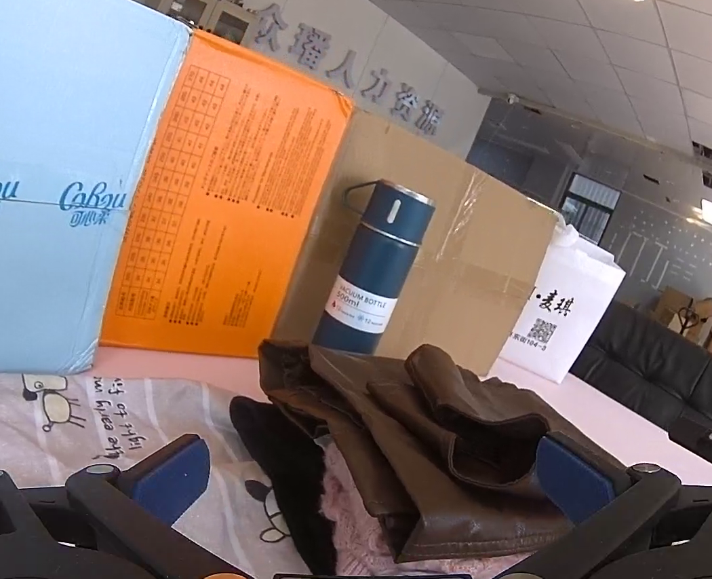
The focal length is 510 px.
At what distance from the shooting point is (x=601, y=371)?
1.754 metres

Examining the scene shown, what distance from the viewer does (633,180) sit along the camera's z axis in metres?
5.738

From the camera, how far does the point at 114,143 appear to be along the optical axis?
0.307 meters

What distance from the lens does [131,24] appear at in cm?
27.3

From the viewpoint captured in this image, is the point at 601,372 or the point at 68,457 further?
the point at 601,372

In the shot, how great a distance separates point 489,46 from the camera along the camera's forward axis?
14.638 feet

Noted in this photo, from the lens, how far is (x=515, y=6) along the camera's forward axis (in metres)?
3.338

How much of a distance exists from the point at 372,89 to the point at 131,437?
520.1 cm

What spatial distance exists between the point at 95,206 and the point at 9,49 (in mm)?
130

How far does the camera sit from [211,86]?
39.3cm

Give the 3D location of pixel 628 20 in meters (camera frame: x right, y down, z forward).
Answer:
(1.769, -1.802, 2.654)

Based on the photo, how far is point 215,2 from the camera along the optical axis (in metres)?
3.177

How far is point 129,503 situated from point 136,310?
1.265 feet

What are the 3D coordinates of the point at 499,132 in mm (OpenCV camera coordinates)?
(1881, -2102, 6329)

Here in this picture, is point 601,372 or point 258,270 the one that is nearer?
point 258,270

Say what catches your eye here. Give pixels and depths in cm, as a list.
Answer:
- printed bedsheet [1,425]: 25.0 cm
- black garment [279,459]: 32.9 cm
- pink knit [353,533]: 25.5 cm
- blue vacuum bottle [373,269]: 49.1 cm
- orange box [231,228]: 46.0 cm
- folded brown leather garment [428,445]: 26.8 cm

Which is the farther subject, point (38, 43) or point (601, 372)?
point (601, 372)

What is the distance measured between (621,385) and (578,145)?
506.4 centimetres
